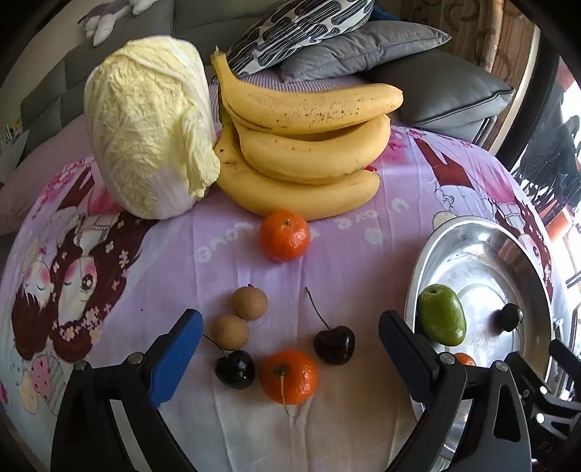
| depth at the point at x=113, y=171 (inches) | 5 |
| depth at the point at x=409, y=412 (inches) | 5 |
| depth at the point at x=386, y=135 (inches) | 7 |
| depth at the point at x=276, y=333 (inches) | 6 |
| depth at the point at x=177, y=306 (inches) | 6 |
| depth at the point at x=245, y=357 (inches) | 5 |
